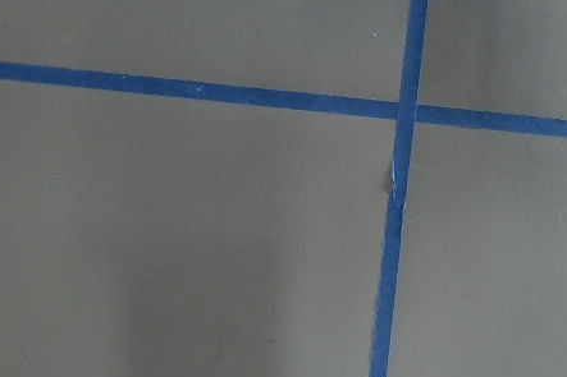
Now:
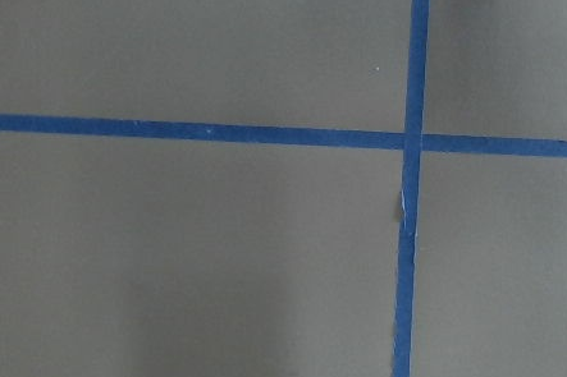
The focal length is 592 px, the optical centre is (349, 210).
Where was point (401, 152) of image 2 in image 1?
[394, 122]
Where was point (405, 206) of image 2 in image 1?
[395, 177]
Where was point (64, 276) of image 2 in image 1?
[44, 229]
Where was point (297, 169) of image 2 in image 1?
[287, 133]
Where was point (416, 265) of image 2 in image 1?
[403, 238]
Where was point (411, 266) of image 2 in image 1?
[398, 239]
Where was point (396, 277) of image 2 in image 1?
[381, 249]
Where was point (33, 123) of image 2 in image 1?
[20, 71]
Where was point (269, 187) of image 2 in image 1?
[257, 150]
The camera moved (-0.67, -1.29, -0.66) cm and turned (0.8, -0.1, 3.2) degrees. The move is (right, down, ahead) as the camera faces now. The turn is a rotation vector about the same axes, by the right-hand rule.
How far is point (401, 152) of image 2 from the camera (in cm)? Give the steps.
Same point in image 1: (394, 122)
Lens distortion: small
With the camera's turn undone = (394, 122) rotated by (-0.8, 0.1, -3.2) degrees = (390, 128)
Shift in y = 128 − 152 = -24 px
Pixels from centre = 128 − 210 = -82 px
Depth = (focal length × move down − pixels from centre × move ahead) / shift = (592 × (-1.29) − (-82) × (-0.66)) / (-24) = (-763.68 − 54.12) / (-24) = -817.8 / (-24) = 34.1 cm
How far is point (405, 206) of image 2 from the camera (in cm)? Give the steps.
Same point in image 1: (395, 177)
Lens distortion: small
With the camera's turn undone = (395, 177) rotated by (-0.8, 0.1, -3.2) degrees = (394, 183)
Shift in y = 183 − 206 = -23 px
Pixels from centre = 183 − 210 = -27 px
Depth = (focal length × move down − pixels from centre × move ahead) / shift = (592 × (-1.29) − (-27) × (-0.66)) / (-23) = (-763.68 − 17.82) / (-23) = -781.5 / (-23) = 34.0 cm
